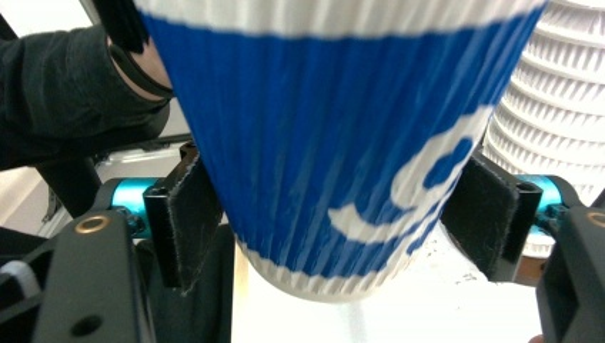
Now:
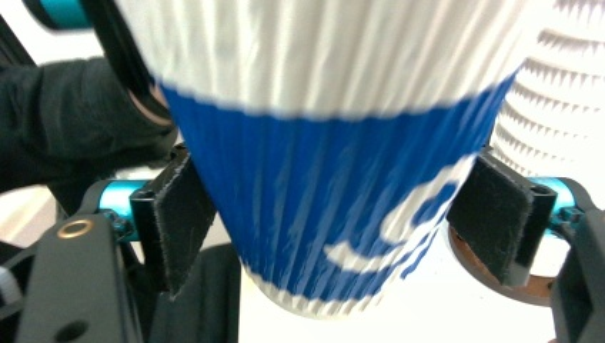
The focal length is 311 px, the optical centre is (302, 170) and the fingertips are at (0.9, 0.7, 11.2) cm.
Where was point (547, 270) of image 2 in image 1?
[539, 252]
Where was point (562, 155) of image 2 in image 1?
[561, 158]
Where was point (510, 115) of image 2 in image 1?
[505, 117]
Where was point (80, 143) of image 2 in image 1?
[67, 121]
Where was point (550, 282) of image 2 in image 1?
[542, 263]
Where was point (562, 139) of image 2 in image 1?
[561, 143]
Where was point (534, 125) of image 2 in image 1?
[532, 129]
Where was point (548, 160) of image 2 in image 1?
[546, 164]
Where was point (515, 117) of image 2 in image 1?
[512, 120]
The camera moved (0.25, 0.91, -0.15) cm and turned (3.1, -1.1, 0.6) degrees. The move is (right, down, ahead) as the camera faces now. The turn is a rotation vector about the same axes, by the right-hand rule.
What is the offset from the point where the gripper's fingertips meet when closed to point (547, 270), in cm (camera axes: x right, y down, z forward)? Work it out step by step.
Same point in image 1: (539, 252)
Lens distortion: small
Without the rotation = (539, 252) rotated by (-3.1, 1.1, -0.6) degrees = (553, 269)
Disparity in x = 553 - 547 = 6 px, too small to triangulate
Depth ~ 20.7 cm
Right of the camera ~ 16.5 cm
Down from the camera ~ 6.7 cm
From the fingertips = (right, down, depth) - fingertips = (16.5, 6.7, 20.7) - (0.9, 0.7, 11.2) = (15.6, 6.0, 9.5) cm
Would the fingertips close on that exact spot? no
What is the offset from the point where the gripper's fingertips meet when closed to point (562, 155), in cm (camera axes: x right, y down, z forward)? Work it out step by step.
Same point in image 1: (561, 158)
Lens distortion: small
Without the rotation = (561, 158) rotated by (-3.1, 1.1, -0.6) degrees = (571, 172)
Disparity in y = 172 - 155 = 17 px
Pixels from centre = 172 - 170 = 2 px
Depth = (focal length * move down - pixels from centre * move ahead) / disparity = (311 * 0.91 - 2 * (-0.15)) / 17 = (283.01 - (-0.3)) / 17 = 283.31 / 17 = 16.7 cm
Right of the camera ~ 14.1 cm
Down from the camera ~ -0.9 cm
From the fingertips = (right, down, depth) - fingertips = (14.1, -0.9, 16.7) - (0.9, 0.7, 11.2) = (13.2, -1.6, 5.5) cm
Would the fingertips close on that exact spot? no
